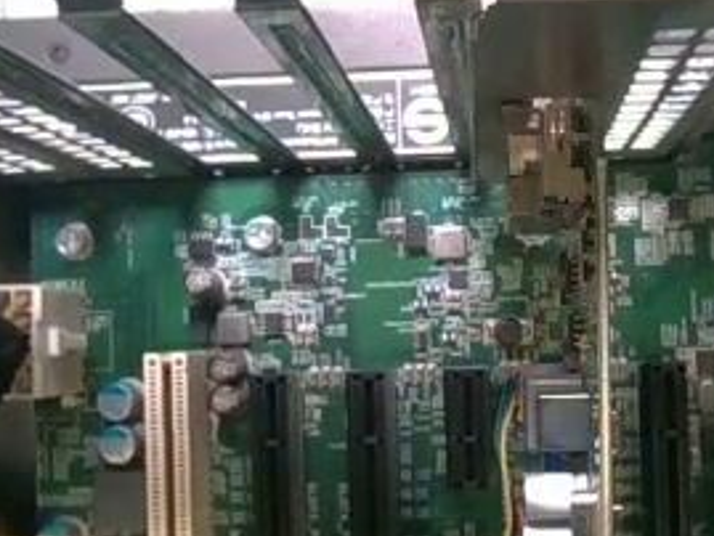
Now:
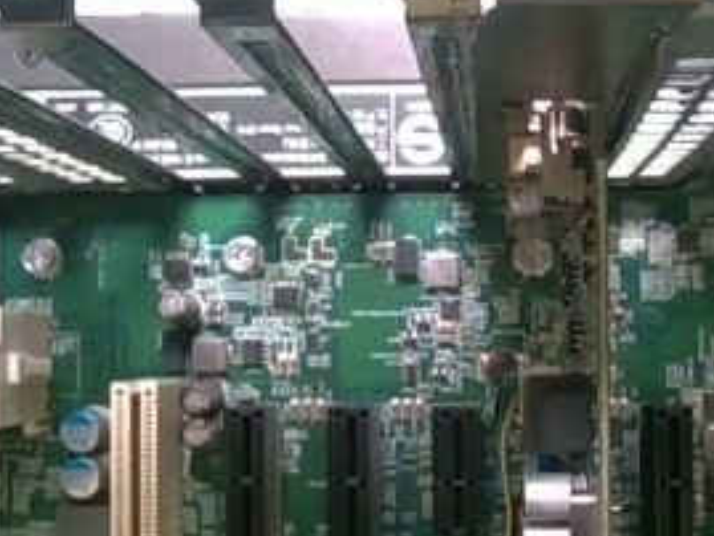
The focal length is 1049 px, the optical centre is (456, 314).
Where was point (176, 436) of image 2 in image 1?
[205, 403]
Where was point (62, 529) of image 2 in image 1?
[100, 494]
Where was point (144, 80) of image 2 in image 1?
[180, 65]
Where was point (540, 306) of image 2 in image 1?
[541, 274]
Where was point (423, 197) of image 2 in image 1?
[429, 175]
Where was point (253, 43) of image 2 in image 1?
[279, 27]
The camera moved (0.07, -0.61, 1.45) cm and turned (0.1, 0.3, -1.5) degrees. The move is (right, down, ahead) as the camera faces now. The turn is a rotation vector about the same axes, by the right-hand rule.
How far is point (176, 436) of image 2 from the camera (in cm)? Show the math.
In image 1: (205, 403)
Lens distortion: small
Without the rotation = (205, 403) rotated by (-0.1, -0.3, 1.5) degrees = (197, 398)
Disparity in y = 398 - 436 = -38 px
Pixels from centre = 398 - 314 = 84 px
Depth = (focal length * move down - pixels from centre * move ahead) / disparity = (1049 * (-0.61) - 84 * 1.45) / (-38) = (-639.89 - 121.8) / (-38) = -761.69 / (-38) = 20.0 cm
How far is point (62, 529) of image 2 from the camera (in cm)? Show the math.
In image 1: (100, 494)
Lens distortion: small
Without the rotation = (100, 494) rotated by (-0.1, -0.3, 1.5) degrees = (89, 487)
Disparity in y = 487 - 529 = -42 px
Pixels from centre = 487 - 314 = 173 px
Depth = (focal length * move down - pixels from centre * move ahead) / disparity = (1049 * (-0.61) - 173 * 1.45) / (-42) = (-639.89 - 250.85) / (-42) = -890.74 / (-42) = 21.2 cm
